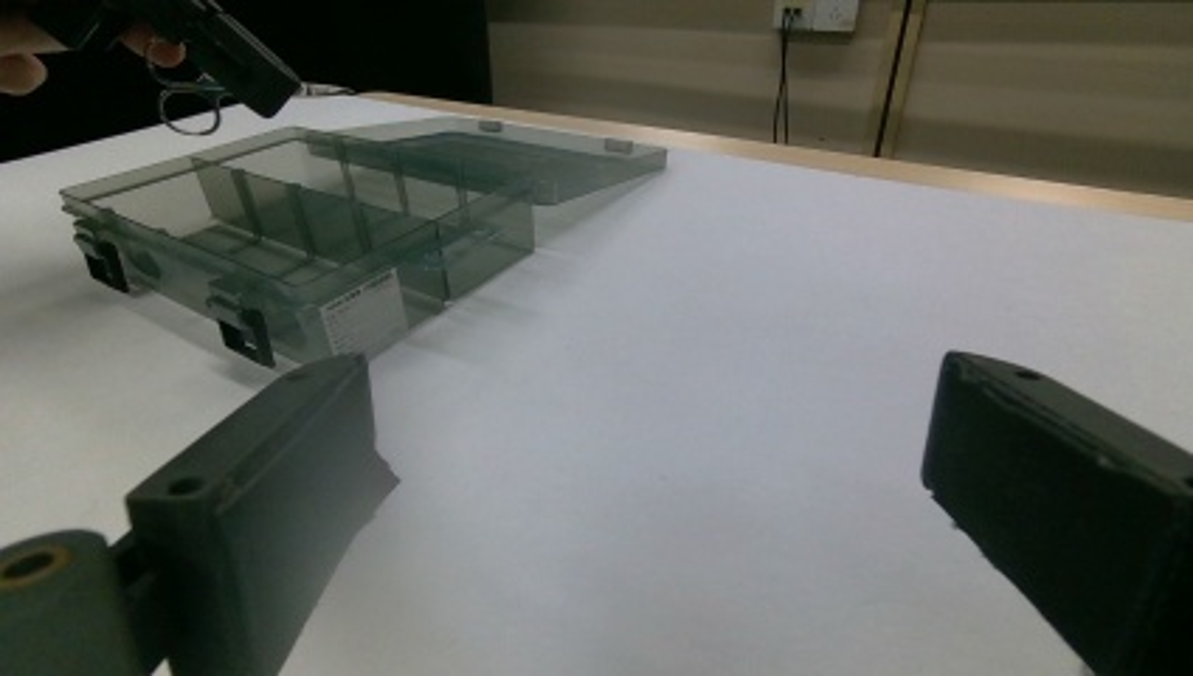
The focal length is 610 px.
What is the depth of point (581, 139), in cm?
44.2
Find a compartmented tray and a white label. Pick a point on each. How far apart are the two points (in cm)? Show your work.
Compartmented tray: at (316, 235), depth ≈ 30.3 cm
White label: at (367, 325), depth ≈ 23.3 cm
Offset in the image plane ≈ 6.9 cm
Depth offset = 30.3 - 23.3 = 7.0 cm
Straight-line distance = √(offset in the image plane² + depth offset²) = √(6.9² + 7.0²) = 9.8 cm
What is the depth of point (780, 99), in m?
1.456
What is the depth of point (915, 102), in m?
1.350
